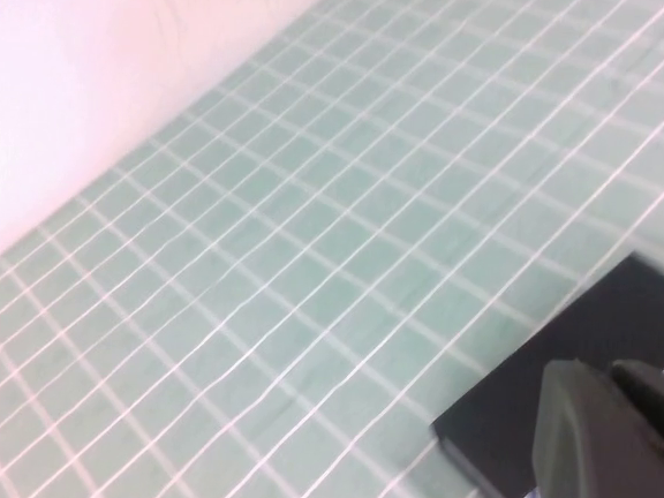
Along the camera's viewing axis, the surface at (504, 47) is 69.2 cm out.
Along the camera's viewing axis, the surface at (271, 308) is 56.3 cm out.
Along the camera's viewing axis, the surface at (21, 265) is 69.2 cm out.
Along the camera's viewing axis, the surface at (443, 424) is 40.4 cm out.
Along the camera's viewing axis, the surface at (249, 408) is 50.7 cm out.
Along the camera's viewing axis, the surface at (329, 347) is 52.1 cm out.
The vector from the surface at (443, 424) to the surface at (504, 47) has a length of 42.8 cm.
As the crow flies, the surface at (271, 308) to the surface at (21, 265) is 29.0 cm.
